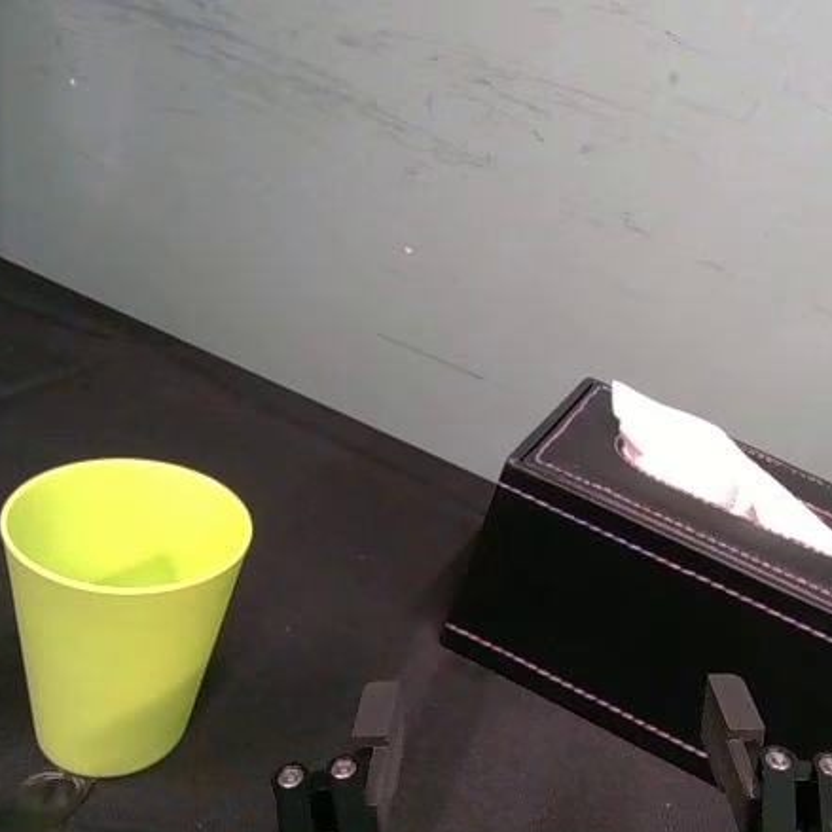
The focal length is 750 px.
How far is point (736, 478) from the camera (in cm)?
30.5
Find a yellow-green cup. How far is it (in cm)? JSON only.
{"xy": [126, 548], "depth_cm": 24.0}
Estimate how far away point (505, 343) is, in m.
0.693
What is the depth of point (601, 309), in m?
0.652
